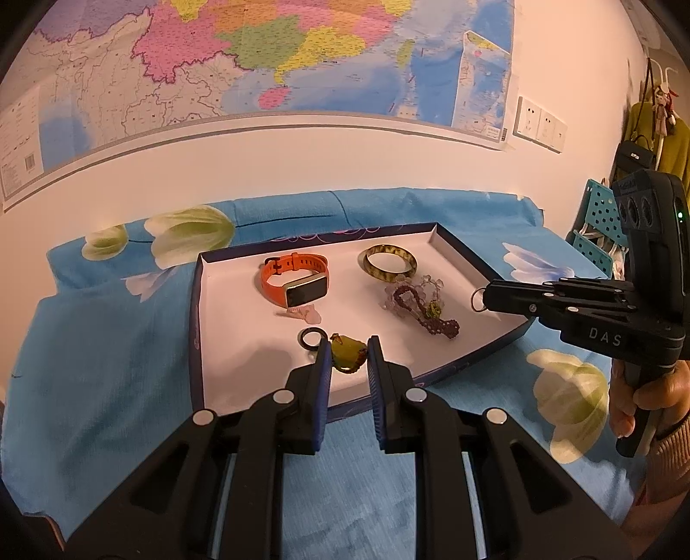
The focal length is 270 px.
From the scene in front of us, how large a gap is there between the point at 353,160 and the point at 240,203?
6.42 inches

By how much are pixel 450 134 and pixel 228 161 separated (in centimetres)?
33.9

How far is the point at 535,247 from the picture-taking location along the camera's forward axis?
391mm

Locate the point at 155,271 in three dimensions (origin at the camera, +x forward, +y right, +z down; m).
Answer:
(0.258, -0.229, -0.007)

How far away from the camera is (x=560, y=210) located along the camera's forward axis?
2.078ft

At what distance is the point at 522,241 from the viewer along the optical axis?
0.400 metres

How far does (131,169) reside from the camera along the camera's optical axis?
0.229 meters

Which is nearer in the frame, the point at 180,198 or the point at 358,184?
the point at 180,198

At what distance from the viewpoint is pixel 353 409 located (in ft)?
0.500

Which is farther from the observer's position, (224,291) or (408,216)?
(408,216)

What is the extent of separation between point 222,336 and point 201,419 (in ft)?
0.488

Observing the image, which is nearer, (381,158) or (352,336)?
(352,336)

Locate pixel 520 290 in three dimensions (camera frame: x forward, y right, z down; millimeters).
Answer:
(151, 116, 9)

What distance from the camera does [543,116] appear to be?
38.6 centimetres

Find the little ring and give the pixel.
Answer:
(476, 297)

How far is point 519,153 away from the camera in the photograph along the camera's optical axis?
1.437ft

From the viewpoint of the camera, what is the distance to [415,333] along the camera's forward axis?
22.5 cm

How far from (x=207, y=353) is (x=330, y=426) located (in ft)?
0.367
